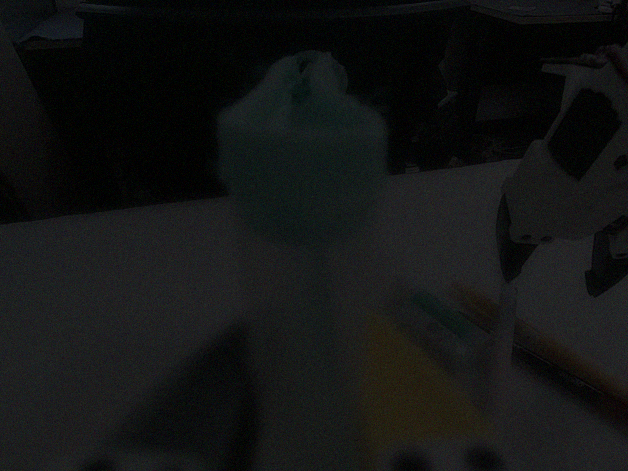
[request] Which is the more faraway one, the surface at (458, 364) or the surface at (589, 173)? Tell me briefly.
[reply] The surface at (458, 364), it's more distant.
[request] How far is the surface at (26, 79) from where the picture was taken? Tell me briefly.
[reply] The depth is 114.9cm.
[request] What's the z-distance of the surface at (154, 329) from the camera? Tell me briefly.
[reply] Maybe 31.8cm.
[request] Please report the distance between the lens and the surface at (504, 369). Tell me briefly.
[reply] The camera is 26.8cm from the surface at (504, 369).
